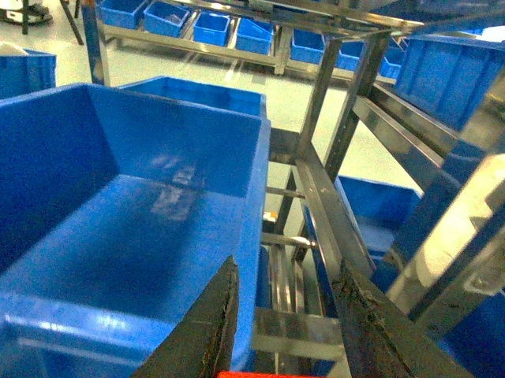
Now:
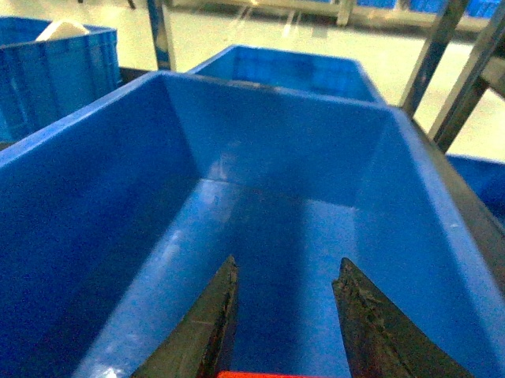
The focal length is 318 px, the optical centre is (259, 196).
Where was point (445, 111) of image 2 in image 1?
[334, 137]
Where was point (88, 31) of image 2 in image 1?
[27, 54]
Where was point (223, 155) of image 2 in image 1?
[141, 156]
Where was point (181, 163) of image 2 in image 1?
[102, 161]
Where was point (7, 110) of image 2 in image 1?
out of view
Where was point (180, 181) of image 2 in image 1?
[101, 176]
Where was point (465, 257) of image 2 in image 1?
[256, 184]
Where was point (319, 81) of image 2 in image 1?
[235, 110]
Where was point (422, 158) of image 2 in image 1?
[265, 145]
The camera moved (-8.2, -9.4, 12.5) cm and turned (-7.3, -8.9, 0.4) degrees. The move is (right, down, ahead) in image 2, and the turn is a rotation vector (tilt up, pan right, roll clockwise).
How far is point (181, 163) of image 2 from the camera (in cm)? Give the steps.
In image 1: (102, 161)
Lens distortion: small
Corrected for the turn = (102, 161) rotated by (7.3, 8.9, -0.4) degrees = (157, 123)
Disparity in y = 123 - 163 = -40 px
Pixels from centre = 123 - 196 = -73 px
Depth = (focal length × move down - pixels from centre × move ahead) / disparity = (318 × (-9.4) - (-73) × 12.5) / (-40) = (-2989.2 - (-912.5)) / (-40) = -2076.7 / (-40) = 51.9 cm
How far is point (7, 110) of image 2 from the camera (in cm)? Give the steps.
In image 1: out of view, so can't triangulate
Depth ≈ 55.3 cm
